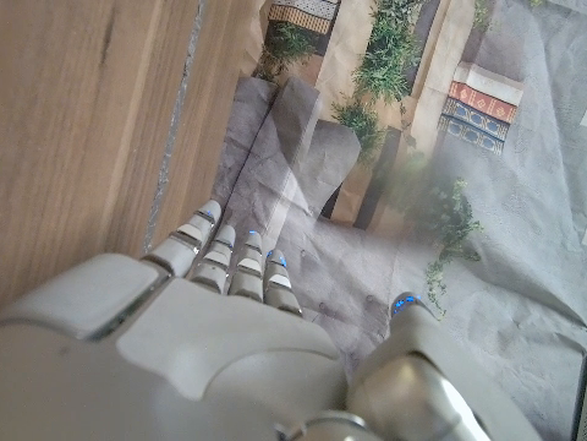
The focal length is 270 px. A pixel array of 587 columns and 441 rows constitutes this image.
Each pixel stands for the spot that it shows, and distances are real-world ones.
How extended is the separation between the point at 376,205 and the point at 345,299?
0.598 feet

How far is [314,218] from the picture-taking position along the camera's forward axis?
56.3 centimetres

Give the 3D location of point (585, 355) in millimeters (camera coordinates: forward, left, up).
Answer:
(606, -593, -257)

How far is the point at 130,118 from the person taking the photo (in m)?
0.18

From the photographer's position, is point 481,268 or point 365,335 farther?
point 481,268

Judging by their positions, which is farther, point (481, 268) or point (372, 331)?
point (481, 268)

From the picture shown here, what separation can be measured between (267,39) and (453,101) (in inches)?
14.96

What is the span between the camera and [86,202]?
0.15 m

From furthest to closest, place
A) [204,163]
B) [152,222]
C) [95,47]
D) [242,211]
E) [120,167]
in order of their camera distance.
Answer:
1. [242,211]
2. [204,163]
3. [152,222]
4. [120,167]
5. [95,47]

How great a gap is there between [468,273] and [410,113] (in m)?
0.33

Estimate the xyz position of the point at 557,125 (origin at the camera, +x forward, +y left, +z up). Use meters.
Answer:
(0.605, -0.525, 0.175)

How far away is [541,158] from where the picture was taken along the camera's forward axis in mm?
601

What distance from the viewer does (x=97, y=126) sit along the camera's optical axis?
0.15m

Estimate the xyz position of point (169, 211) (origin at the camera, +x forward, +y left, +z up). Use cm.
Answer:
(29.9, 14.1, 0.9)

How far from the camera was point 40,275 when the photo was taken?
5.06 inches

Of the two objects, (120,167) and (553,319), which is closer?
(120,167)

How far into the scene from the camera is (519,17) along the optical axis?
0.59 m

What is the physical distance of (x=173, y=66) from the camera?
232 mm

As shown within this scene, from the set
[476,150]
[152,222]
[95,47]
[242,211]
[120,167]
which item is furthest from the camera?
[476,150]

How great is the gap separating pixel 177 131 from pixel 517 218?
2.152 ft

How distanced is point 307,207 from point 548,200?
0.49 m

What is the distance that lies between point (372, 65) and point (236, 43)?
26.3 cm

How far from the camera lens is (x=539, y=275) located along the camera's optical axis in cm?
58.9
